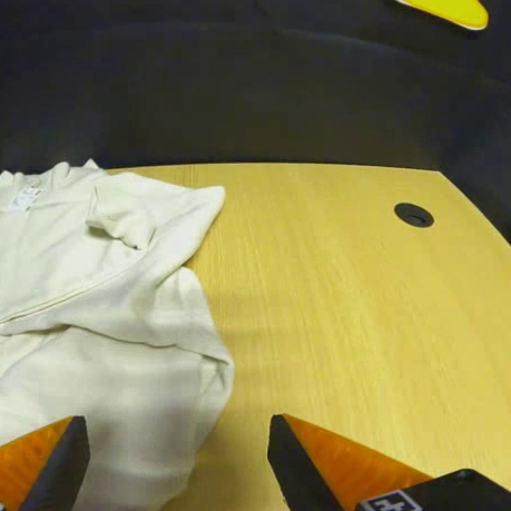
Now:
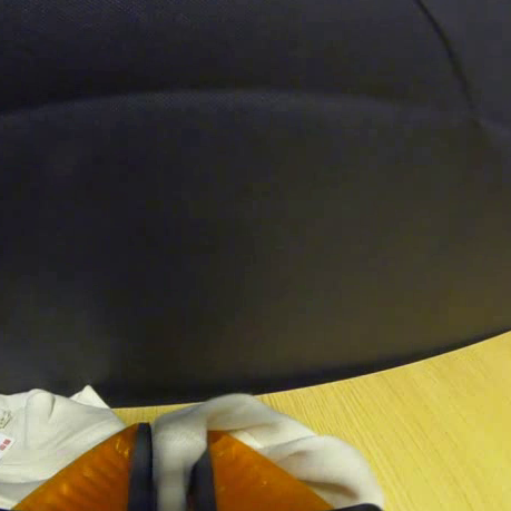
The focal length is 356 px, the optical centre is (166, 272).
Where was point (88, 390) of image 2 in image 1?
[90, 160]
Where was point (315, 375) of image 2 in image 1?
[221, 160]
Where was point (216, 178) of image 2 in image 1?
[149, 52]
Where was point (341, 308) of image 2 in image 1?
[221, 114]
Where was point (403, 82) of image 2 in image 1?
[233, 13]
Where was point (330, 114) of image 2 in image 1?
[195, 27]
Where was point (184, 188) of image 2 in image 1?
[137, 55]
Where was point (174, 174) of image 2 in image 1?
[133, 50]
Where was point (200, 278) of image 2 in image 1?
[146, 92]
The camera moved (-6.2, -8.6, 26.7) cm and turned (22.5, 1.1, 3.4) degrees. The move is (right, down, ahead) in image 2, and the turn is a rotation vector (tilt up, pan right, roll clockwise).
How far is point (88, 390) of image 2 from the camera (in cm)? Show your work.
Match in image 1: (90, 160)
Lens distortion: too large to triangulate
Depth by eye ≈ 27.6 cm
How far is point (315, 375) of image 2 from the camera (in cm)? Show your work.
Match in image 1: (221, 160)
Lens distortion: too large to triangulate
Depth by eye ≈ 27.8 cm
